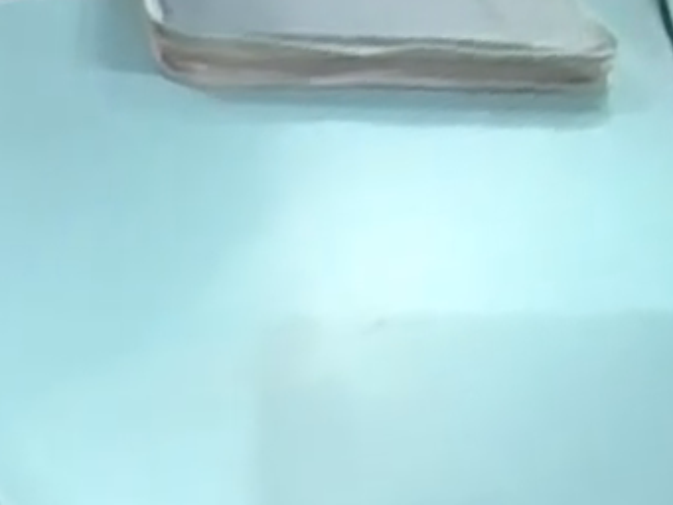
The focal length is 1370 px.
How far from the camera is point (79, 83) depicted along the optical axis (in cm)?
82.3

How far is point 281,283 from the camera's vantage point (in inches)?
27.32

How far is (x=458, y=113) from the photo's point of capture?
0.861 metres

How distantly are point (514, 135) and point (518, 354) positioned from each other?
0.227m

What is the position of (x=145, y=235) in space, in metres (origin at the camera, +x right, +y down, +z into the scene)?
(-0.101, -0.009, 0.718)

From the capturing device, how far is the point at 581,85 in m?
0.895

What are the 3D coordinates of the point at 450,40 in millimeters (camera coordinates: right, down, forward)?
(73, -136, 875)

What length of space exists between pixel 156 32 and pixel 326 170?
0.148 meters

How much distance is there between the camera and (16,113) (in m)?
0.786

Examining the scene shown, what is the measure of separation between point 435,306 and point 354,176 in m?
0.123

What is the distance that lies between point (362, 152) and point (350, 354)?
177 mm

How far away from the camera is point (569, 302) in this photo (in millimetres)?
712

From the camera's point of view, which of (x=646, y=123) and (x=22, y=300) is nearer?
(x=22, y=300)

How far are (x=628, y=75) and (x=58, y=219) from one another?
41.5 centimetres

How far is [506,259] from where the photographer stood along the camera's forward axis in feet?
2.410

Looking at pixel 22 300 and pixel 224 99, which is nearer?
pixel 22 300

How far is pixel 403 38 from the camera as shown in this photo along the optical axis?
0.874 meters

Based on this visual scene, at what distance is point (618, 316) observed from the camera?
707mm

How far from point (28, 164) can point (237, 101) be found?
0.472 ft

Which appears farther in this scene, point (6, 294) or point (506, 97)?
point (506, 97)

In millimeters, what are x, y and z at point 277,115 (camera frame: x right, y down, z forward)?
(-36, -83, 828)
